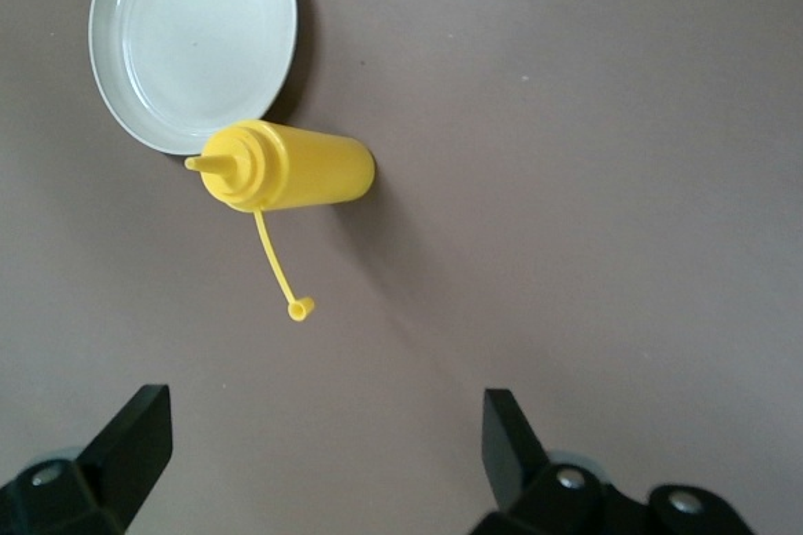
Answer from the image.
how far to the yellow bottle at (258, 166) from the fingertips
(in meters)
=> About 0.131 meters from the yellow bottle at (258, 166).
